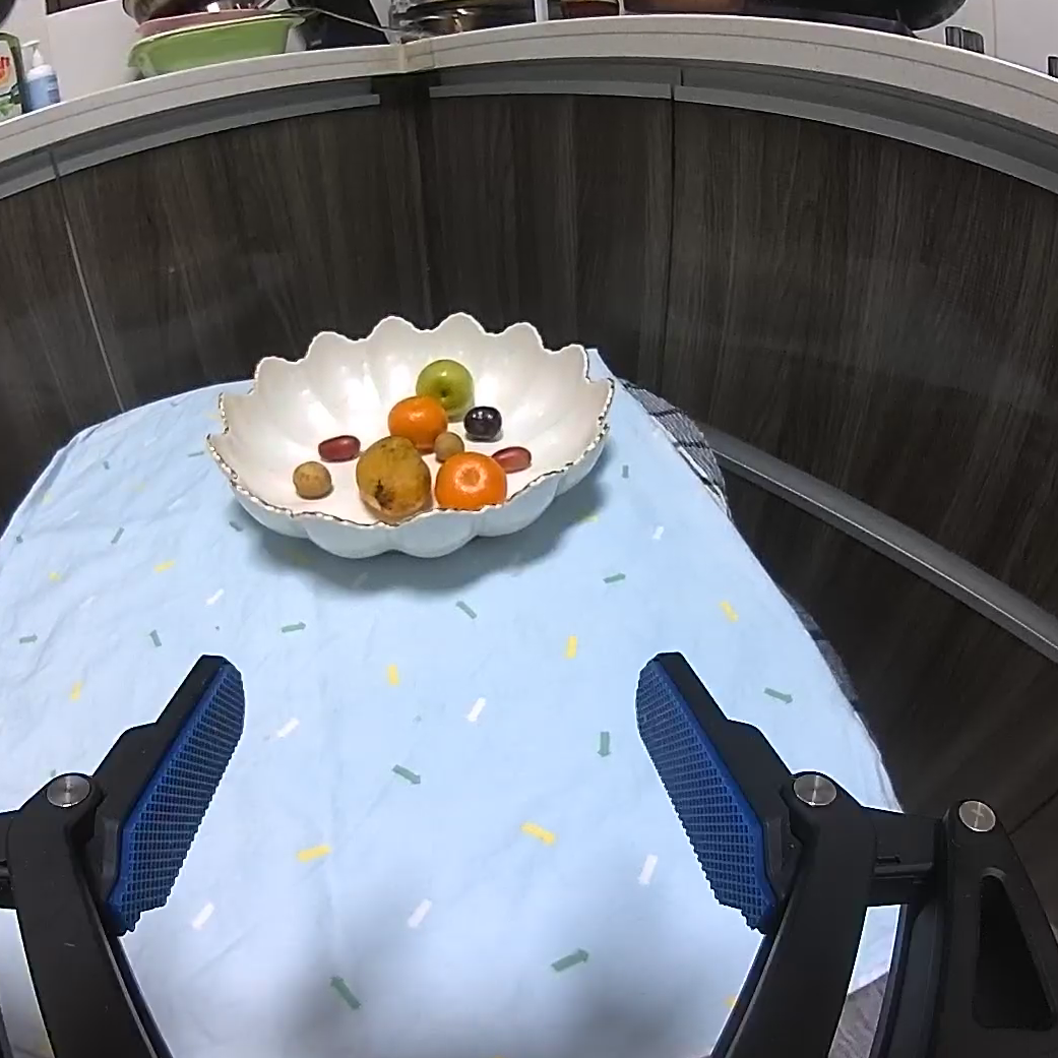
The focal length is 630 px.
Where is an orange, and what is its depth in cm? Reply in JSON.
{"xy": [467, 483], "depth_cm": 38.8}
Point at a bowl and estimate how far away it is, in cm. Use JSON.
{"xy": [246, 38], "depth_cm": 74.4}
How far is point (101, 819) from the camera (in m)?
0.068
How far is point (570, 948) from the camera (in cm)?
19.2
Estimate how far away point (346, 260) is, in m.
0.745
